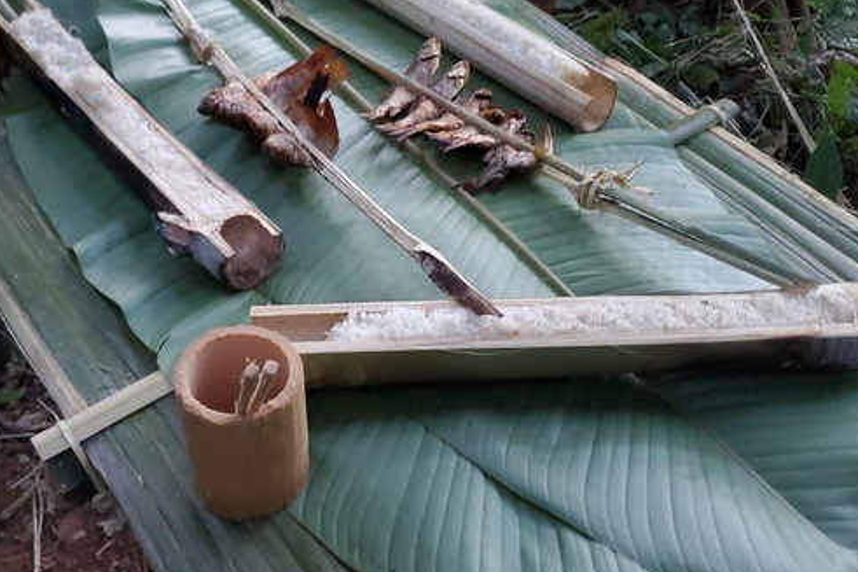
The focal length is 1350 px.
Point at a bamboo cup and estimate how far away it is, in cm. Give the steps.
Position in the image: (243, 441)
Endpoints: (231, 327), (256, 516)
Size in pixels = √((256 − 231)² + (516 − 327)²) = 191 px
Actual size ≈ 11.9 cm
Distance = focal length × actual size / size in pixels = 1350 × 11.9 / 191 = 84.1 cm
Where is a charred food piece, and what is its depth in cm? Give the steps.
Position in the image: (290, 102)
Endpoints: (200, 112), (346, 76)
Size in pixels = √((346 − 200)² + (112 − 76)²) = 150 px
Actual size ≈ 12.2 cm
Distance = focal length × actual size / size in pixels = 1350 × 12.2 / 150 = 109.8 cm
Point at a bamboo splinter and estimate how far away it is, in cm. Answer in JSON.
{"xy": [318, 158], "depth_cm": 104.4}
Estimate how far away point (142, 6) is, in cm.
123.7
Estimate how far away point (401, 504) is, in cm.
87.6
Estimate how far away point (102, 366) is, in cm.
99.9
